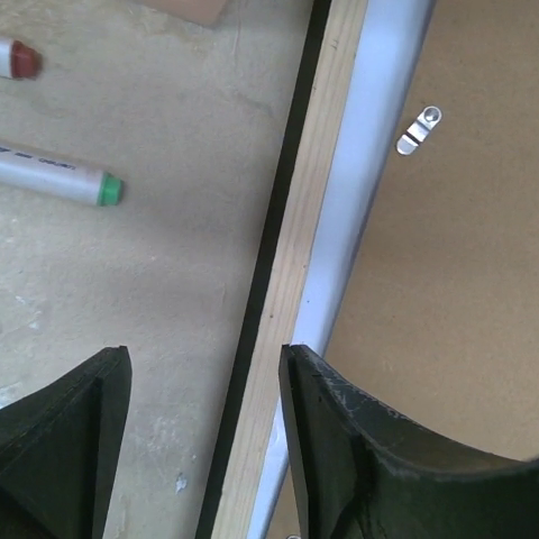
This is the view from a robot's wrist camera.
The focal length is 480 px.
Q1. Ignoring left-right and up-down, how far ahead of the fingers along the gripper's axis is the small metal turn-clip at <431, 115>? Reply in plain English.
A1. The forward distance from the fingertips along the tool axis to the small metal turn-clip at <431, 115> is 11.5 cm.

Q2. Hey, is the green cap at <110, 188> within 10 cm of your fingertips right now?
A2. Yep.

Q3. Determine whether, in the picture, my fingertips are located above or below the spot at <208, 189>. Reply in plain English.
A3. The fingertips appear below the spot at <208, 189> in the picture.

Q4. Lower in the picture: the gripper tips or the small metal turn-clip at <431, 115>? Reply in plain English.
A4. The gripper tips are lower in the picture.

